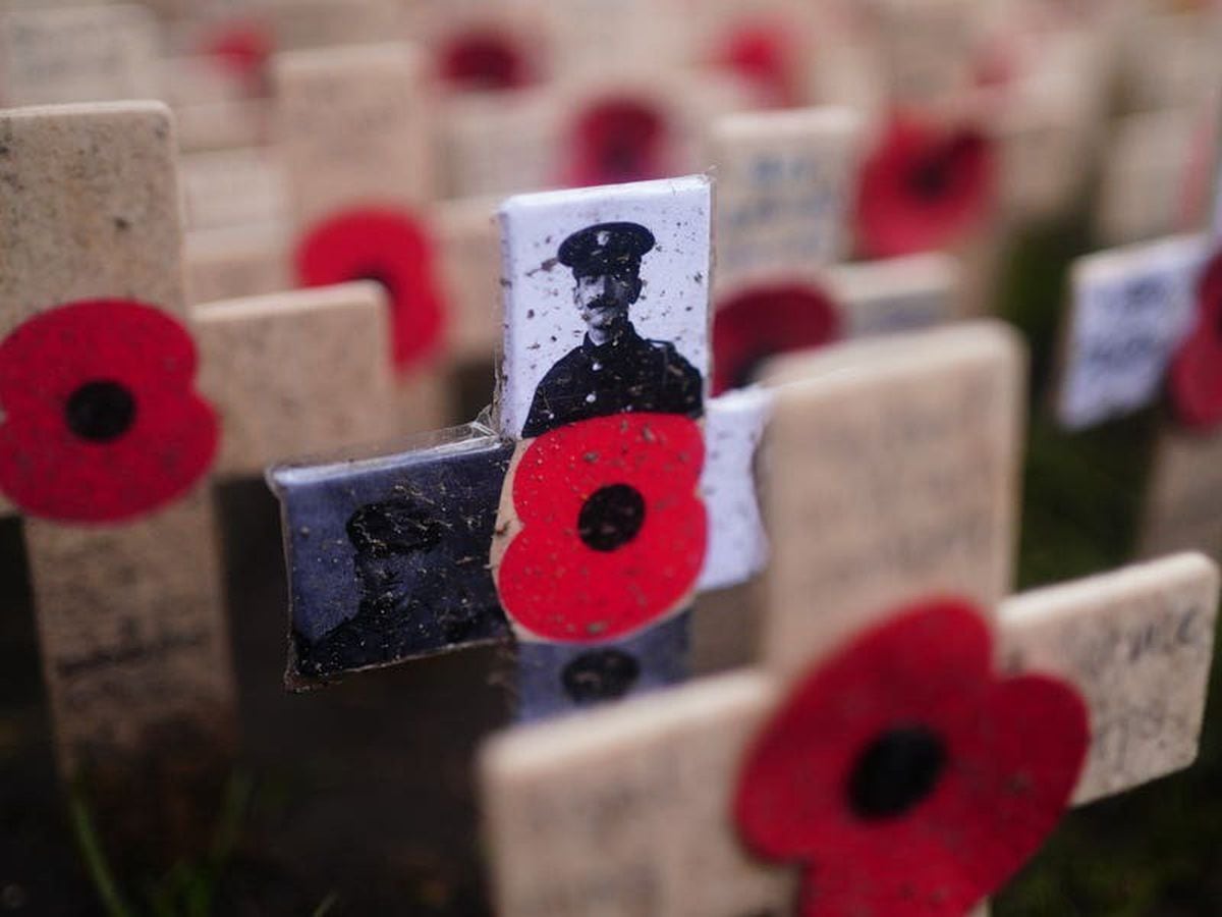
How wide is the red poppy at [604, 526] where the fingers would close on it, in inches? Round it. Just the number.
1
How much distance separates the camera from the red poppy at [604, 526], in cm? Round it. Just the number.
23
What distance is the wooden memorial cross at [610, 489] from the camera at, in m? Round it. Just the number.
0.22
